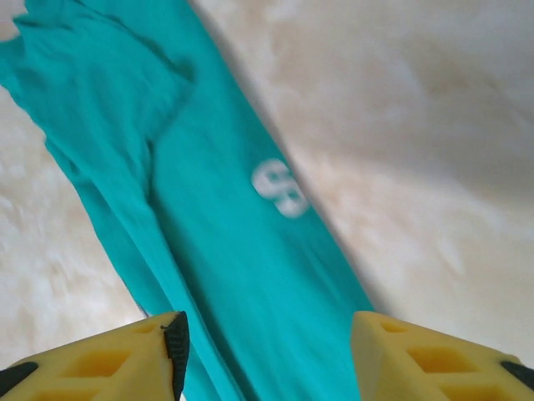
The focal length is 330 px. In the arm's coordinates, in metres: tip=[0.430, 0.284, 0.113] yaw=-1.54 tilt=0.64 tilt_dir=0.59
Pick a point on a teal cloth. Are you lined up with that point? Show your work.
Teal cloth: pixel (209, 229)
Spot straight below the gripper: (330, 281)
Offset right in the picture ≈ -0.074 m
Offset up in the picture ≈ 0.029 m
Picture right, in the arm's axes = (cos(yaw), sin(yaw)) = (cos(-1.54), sin(-1.54)) = (0.031, -1.000)
Picture up, in the arm's axes = (-sin(yaw), cos(yaw)) = (1.000, 0.031)
Move = offset right · picture right + offset up · picture up = -0.074 · (0.031, -1.000) + 0.029 · (1.000, 0.031) = (0.027, 0.075) m
Target = tip + move = (0.430, 0.284) + (0.027, 0.075) = (0.457, 0.359) m
Length of the move = √(0.027² + 0.075²) = 0.080 m
Lined up (within 0.02 m)? 0.080 ≥ 0.02, so no
